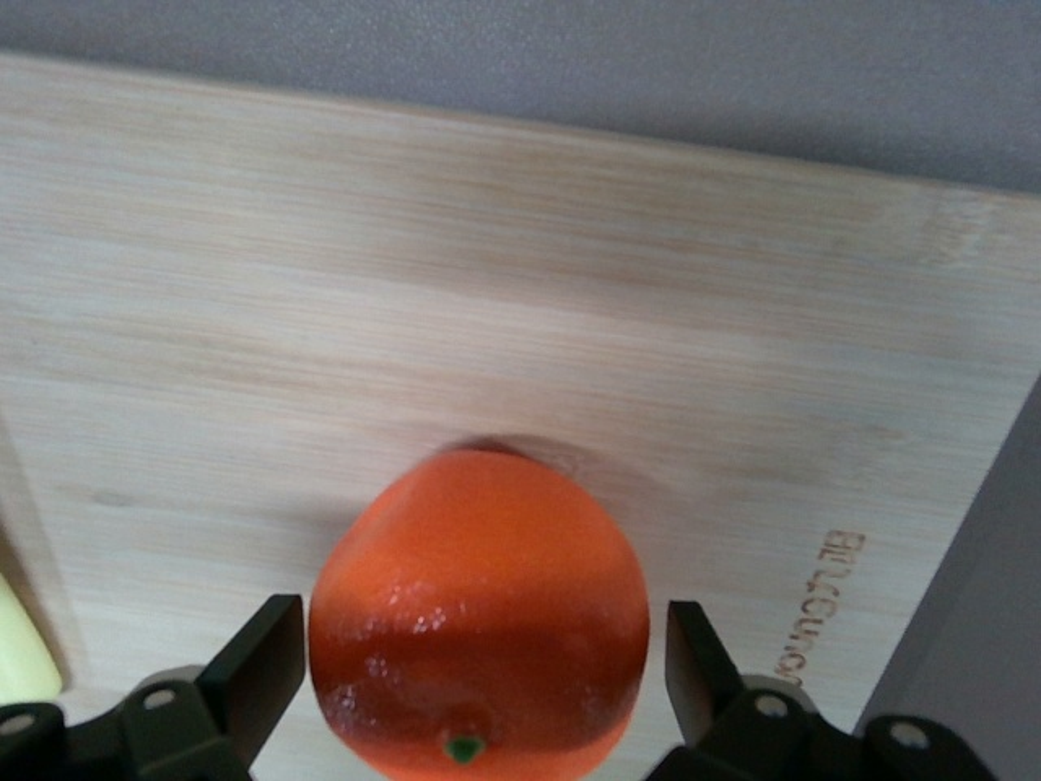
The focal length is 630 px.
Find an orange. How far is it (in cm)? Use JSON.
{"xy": [479, 625], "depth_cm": 11.6}
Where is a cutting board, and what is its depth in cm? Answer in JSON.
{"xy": [272, 296], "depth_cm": 14.4}
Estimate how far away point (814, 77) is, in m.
0.132
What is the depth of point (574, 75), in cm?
13.4
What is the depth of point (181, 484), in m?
0.168
